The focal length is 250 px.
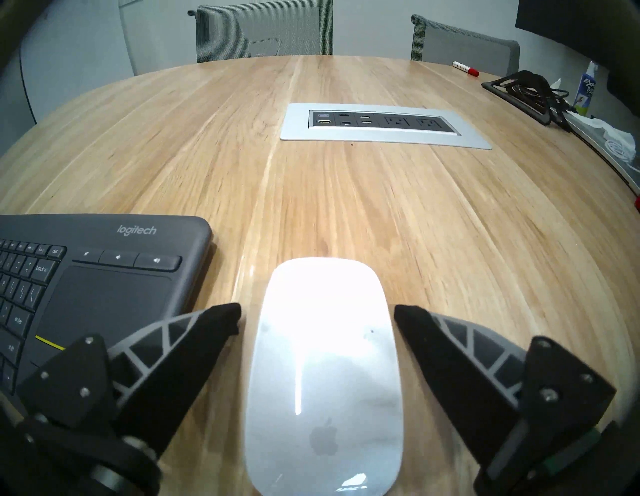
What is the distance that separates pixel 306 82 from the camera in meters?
0.428

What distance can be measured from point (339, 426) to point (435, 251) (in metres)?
0.118

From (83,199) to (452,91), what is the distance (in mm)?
610

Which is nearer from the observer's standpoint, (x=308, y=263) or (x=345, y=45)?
(x=308, y=263)

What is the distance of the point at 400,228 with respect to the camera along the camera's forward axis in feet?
0.546

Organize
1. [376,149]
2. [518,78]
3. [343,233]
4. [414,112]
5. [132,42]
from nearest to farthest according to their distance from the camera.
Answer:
[343,233] → [376,149] → [414,112] → [518,78] → [132,42]

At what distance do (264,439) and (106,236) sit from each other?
143mm

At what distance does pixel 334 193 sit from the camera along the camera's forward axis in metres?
0.193

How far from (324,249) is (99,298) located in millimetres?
126

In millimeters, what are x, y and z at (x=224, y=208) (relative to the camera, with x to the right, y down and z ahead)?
(-69, -26, 179)

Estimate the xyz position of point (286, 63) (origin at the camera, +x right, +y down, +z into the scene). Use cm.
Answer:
(-7.6, -45.7, 57.3)

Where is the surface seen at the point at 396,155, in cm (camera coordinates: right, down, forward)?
(8.0, -8.8, 23.8)

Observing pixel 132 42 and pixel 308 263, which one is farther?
pixel 132 42

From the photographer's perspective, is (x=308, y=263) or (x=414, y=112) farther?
(x=414, y=112)

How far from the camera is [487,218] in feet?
0.574

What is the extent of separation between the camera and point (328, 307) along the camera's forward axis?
4.04 inches

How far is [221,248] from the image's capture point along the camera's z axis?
153mm

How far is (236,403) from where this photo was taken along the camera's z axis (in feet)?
0.311

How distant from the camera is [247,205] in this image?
18.2 centimetres

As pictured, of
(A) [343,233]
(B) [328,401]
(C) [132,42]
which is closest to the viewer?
(B) [328,401]

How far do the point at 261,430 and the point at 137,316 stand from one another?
0.075 m

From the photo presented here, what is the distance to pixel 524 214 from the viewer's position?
0.180 meters

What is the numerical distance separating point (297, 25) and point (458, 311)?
0.943 m
